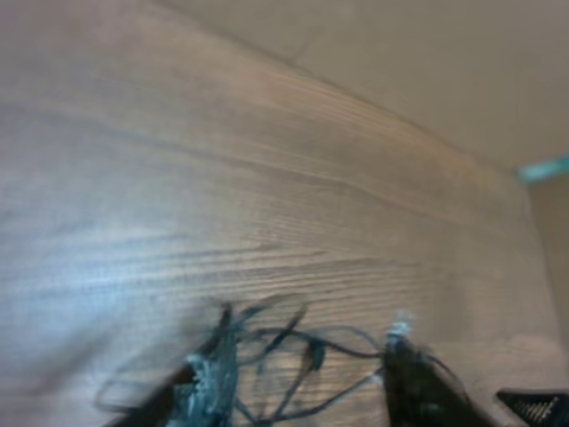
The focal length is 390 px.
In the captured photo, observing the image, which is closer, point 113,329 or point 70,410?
point 70,410

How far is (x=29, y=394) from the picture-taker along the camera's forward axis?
278 millimetres

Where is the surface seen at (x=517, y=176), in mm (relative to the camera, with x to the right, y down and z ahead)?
(572, -92, 898)

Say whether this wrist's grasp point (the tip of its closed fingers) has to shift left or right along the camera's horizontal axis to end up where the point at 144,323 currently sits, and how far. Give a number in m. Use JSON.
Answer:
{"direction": "left", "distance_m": 0.124}

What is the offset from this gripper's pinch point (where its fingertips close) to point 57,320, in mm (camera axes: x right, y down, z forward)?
(-175, 46, 203)

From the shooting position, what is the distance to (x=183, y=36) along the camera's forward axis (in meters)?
0.436

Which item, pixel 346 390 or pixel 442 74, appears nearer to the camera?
pixel 346 390

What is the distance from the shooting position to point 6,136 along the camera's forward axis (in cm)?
31.2

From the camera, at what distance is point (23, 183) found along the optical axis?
1.018 feet

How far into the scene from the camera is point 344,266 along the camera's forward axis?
48.4 cm

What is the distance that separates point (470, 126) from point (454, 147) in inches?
2.58

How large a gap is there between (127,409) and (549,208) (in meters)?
0.959

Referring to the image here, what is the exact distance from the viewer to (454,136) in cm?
72.1

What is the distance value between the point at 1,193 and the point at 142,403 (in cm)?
19.2

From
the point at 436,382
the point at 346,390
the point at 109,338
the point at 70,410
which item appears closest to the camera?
the point at 436,382

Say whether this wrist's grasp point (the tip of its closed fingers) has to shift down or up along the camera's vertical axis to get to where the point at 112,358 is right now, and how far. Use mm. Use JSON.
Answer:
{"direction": "down", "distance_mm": 80}

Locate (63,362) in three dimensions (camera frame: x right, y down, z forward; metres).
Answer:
(-0.161, 0.109, 0.293)

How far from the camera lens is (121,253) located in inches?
13.27

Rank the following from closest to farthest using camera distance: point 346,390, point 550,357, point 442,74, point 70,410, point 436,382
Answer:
1. point 436,382
2. point 70,410
3. point 346,390
4. point 442,74
5. point 550,357

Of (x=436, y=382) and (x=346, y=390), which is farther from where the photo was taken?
(x=346, y=390)

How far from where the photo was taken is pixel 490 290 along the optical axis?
2.229ft

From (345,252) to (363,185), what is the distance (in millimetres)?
111

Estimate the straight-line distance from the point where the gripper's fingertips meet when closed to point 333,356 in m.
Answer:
0.368

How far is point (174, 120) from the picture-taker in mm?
401

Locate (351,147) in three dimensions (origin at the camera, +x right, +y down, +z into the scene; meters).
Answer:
(0.098, -0.096, 0.555)

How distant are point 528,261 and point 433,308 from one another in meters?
0.400

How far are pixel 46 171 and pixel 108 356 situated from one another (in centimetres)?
15.5
